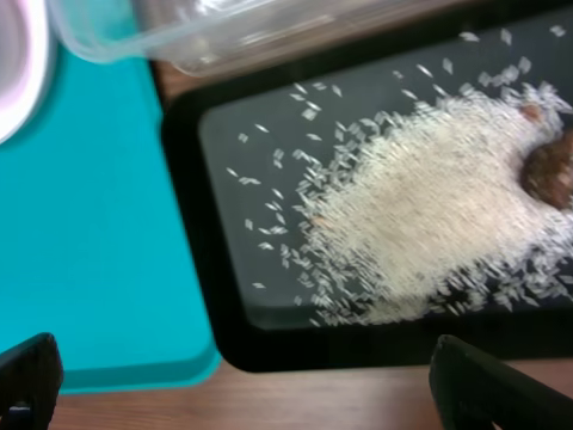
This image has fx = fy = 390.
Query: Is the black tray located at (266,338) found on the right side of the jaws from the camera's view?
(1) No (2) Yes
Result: 2
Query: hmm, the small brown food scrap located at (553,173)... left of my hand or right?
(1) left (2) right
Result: 2
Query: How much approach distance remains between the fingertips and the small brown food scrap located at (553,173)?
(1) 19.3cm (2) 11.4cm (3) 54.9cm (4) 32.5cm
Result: 2
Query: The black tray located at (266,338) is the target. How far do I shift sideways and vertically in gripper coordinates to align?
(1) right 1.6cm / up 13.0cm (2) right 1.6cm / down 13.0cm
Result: 2
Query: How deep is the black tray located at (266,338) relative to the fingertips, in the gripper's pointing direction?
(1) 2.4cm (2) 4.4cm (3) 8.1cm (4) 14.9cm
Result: 4
